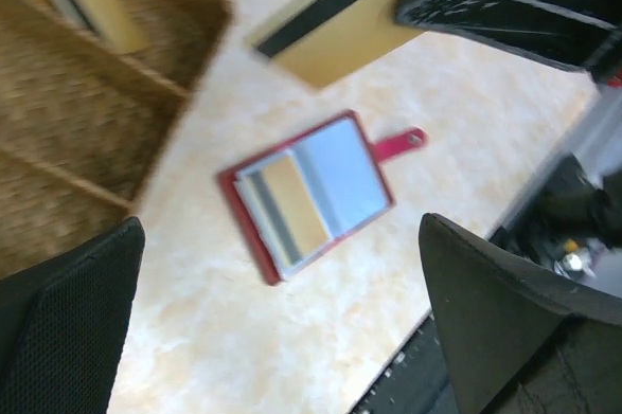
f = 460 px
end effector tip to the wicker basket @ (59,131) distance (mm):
243
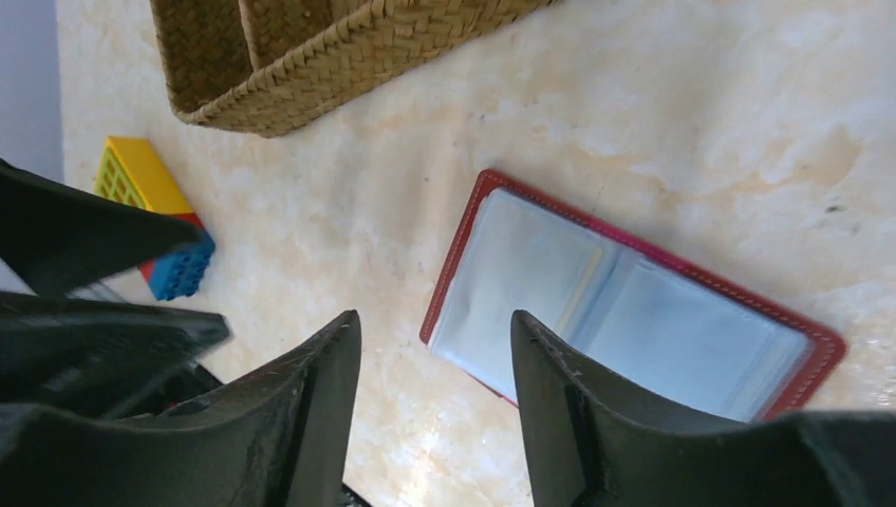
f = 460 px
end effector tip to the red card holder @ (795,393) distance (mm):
136
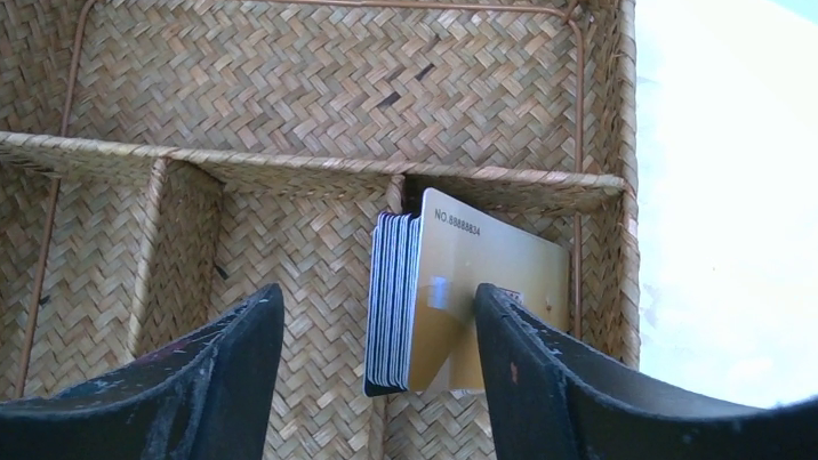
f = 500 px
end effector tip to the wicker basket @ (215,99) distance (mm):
149
